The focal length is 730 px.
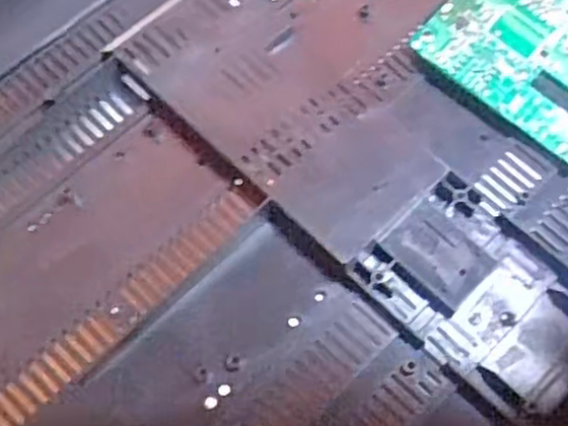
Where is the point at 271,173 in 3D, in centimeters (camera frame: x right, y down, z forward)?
(-0.5, -1.8, 34.0)

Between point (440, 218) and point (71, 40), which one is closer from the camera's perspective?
point (440, 218)

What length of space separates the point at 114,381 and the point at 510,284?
0.181 m

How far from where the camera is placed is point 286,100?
35.7cm

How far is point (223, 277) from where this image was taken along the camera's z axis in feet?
1.124

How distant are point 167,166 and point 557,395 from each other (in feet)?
0.696

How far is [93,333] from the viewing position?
336 mm

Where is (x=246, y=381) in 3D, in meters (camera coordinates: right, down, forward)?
(-0.016, 0.074, 0.322)

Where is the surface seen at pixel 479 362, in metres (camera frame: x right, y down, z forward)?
(0.087, 0.066, 0.312)

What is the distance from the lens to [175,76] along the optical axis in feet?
1.186

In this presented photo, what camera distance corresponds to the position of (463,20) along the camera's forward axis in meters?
0.373

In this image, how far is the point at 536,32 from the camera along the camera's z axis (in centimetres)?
36.9

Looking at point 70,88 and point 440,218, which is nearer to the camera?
point 440,218

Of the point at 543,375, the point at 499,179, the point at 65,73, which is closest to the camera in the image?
the point at 543,375

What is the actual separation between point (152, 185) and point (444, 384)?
0.166 m

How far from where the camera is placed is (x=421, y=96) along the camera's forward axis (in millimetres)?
367

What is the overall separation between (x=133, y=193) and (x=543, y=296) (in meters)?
0.199

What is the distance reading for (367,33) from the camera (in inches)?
15.27

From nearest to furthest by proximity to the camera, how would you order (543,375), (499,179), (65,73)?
(543,375) → (499,179) → (65,73)

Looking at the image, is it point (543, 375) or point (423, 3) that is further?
point (423, 3)

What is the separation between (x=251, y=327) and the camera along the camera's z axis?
13.07 inches

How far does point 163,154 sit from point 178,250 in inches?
1.94
